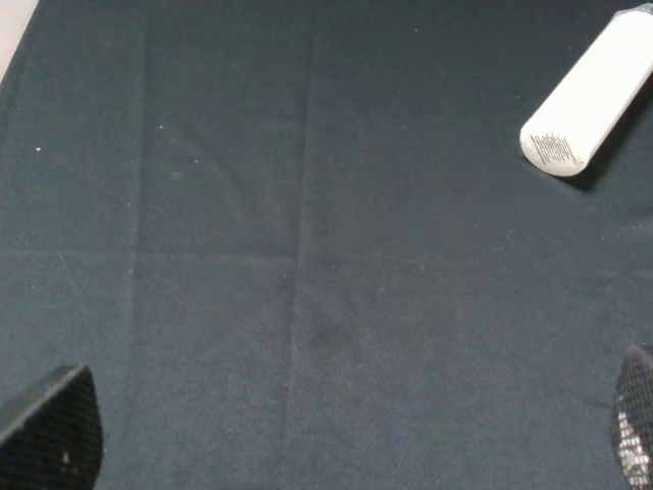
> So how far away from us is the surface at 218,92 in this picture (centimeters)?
48cm.
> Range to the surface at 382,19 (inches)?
21in.
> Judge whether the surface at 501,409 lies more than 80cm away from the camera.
No.
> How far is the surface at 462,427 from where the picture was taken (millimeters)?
351mm.
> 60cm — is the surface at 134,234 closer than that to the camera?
Yes.
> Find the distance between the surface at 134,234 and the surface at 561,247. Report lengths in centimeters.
28cm.
